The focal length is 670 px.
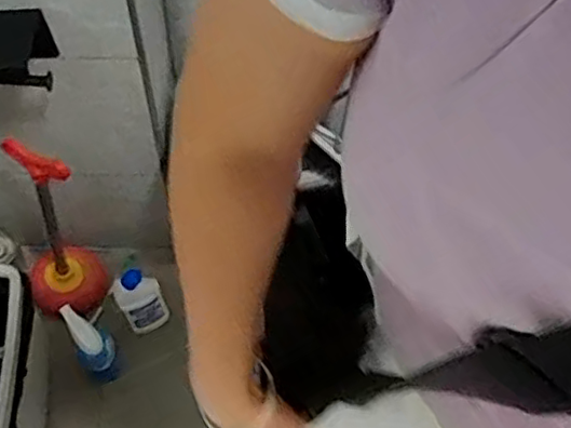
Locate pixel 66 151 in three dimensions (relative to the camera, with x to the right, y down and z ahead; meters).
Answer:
(-0.366, -0.102, 1.081)

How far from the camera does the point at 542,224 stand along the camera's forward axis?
0.716 ft

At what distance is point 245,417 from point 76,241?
1.005 metres

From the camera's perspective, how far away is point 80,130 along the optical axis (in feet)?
3.456

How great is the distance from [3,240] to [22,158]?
17.47 inches

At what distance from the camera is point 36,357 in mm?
1271

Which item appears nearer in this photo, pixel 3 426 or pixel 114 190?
pixel 3 426

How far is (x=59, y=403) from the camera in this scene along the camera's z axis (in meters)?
1.291

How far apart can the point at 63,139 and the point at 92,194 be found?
0.299 metres

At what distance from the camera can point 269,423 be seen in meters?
0.486

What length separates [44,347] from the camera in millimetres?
1281

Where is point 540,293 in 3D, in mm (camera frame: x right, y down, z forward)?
(84, 27, 229)

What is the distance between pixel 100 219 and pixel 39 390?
369 mm

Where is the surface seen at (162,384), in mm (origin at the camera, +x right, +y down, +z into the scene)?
(-268, 367, 1407)

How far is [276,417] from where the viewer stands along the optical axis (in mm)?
488

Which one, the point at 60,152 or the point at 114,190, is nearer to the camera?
the point at 60,152

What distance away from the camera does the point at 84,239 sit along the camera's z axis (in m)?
1.401

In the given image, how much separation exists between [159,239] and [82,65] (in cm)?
61.9

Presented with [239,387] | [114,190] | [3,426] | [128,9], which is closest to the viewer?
[239,387]

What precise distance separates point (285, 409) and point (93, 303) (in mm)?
992

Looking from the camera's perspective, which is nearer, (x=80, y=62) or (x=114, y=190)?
(x=80, y=62)

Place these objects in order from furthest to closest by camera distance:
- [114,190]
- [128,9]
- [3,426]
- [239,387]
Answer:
[114,190] → [3,426] → [128,9] → [239,387]

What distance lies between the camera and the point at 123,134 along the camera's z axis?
1.099 metres
